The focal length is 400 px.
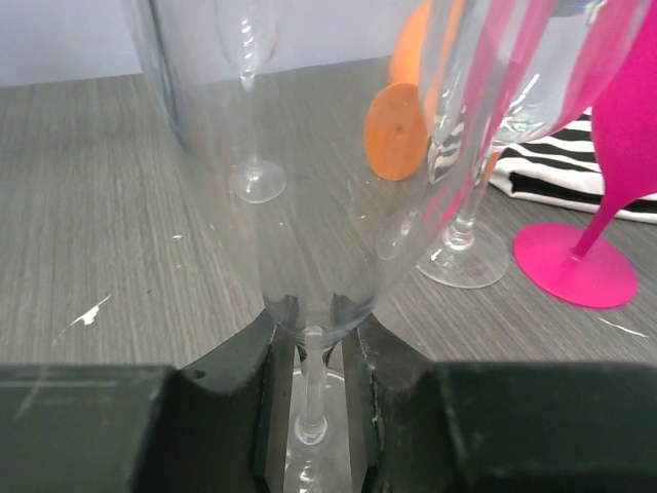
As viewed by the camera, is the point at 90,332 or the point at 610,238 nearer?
the point at 90,332

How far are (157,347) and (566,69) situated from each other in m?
0.215

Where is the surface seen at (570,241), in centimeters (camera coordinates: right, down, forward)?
(16.6, -0.6, 26.8)

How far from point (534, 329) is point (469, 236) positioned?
7.2 centimetres

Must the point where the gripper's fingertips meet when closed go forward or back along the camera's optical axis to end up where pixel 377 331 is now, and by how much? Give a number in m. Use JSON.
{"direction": "back", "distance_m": 0.048}

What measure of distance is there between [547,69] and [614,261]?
6.68 inches

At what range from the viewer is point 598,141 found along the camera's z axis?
0.644 ft

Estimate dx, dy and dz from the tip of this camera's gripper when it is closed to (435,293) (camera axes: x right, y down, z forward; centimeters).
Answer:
(6.8, 0.7, 8.6)

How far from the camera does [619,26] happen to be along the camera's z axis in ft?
0.458

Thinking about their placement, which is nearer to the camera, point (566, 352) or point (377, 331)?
point (377, 331)

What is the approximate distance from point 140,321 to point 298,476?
113 millimetres

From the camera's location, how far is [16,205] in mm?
271

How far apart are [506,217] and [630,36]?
0.153m

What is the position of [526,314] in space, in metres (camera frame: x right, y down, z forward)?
(0.115, 0.036, 0.226)

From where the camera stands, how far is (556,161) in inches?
12.23

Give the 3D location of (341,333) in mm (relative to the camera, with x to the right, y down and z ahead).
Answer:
(5, 21, 101)

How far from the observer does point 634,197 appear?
205 millimetres

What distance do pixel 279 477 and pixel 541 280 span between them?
22.0 centimetres

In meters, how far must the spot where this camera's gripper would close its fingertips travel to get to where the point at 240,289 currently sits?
0.092

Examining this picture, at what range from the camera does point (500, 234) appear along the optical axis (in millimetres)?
274

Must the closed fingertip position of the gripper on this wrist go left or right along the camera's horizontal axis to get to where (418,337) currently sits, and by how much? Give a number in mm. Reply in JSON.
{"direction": "right", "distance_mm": 53}

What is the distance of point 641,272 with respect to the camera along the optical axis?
0.254 metres

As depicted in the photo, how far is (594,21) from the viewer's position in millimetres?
137

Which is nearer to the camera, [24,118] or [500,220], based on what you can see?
[500,220]

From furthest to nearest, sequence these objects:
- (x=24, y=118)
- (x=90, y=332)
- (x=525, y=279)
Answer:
(x=24, y=118) → (x=525, y=279) → (x=90, y=332)

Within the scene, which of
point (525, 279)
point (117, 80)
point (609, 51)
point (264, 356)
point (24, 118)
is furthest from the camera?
point (117, 80)

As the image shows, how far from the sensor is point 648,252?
269mm
